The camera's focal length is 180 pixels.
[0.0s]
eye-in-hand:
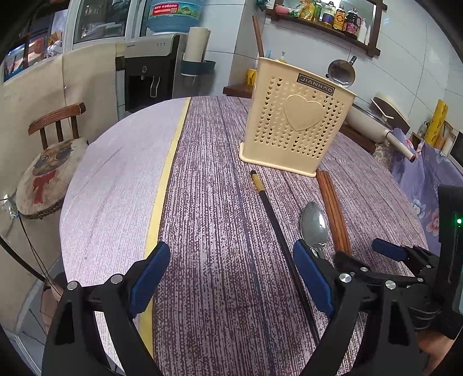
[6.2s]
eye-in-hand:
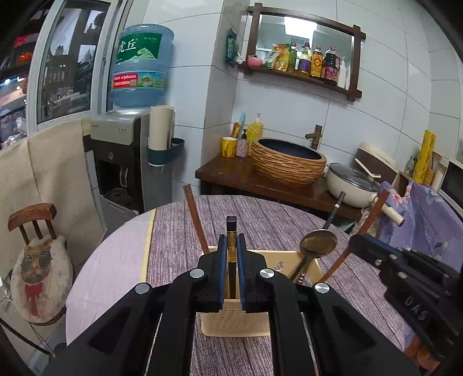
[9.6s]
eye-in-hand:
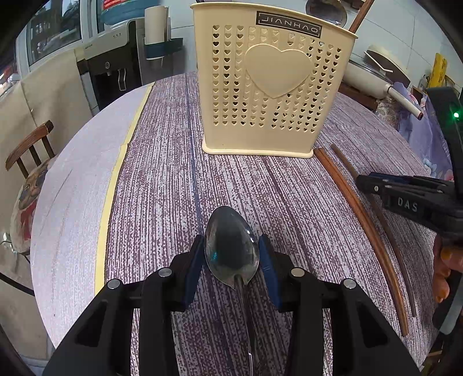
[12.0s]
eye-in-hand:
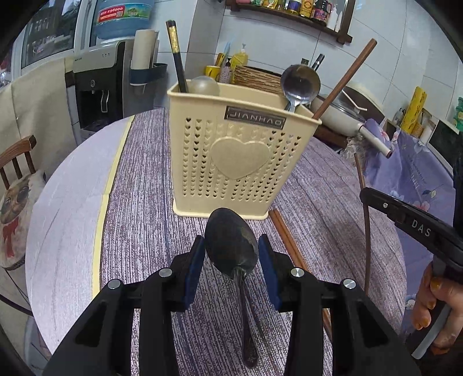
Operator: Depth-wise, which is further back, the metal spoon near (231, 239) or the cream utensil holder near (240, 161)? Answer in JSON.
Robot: {"estimate": "cream utensil holder"}
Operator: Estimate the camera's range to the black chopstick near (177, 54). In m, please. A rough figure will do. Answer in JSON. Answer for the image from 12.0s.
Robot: {"estimate_m": 0.13}
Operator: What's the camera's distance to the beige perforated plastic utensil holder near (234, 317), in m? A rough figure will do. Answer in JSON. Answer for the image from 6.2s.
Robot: {"estimate_m": 0.17}
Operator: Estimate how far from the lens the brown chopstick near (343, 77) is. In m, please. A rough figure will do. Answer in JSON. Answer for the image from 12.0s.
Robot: {"estimate_m": 0.12}
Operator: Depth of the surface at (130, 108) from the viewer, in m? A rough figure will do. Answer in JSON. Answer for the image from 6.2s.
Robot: {"estimate_m": 0.59}
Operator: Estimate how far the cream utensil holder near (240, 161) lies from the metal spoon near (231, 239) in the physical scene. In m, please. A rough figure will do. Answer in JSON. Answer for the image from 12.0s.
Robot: {"estimate_m": 0.08}
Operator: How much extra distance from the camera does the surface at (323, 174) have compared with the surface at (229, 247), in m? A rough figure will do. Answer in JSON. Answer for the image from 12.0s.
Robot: {"estimate_m": 0.27}
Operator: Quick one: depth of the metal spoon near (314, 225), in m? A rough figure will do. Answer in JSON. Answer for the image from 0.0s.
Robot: {"estimate_m": 0.17}
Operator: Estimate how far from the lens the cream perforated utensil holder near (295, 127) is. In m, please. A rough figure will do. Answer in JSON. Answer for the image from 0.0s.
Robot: {"estimate_m": 0.22}
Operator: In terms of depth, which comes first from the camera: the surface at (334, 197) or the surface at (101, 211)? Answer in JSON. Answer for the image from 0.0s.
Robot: {"estimate": "surface at (101, 211)"}
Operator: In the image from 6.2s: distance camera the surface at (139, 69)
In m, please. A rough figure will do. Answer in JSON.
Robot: {"estimate_m": 0.49}
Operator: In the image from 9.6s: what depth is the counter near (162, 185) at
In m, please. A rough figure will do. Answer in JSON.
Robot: {"estimate_m": 0.16}
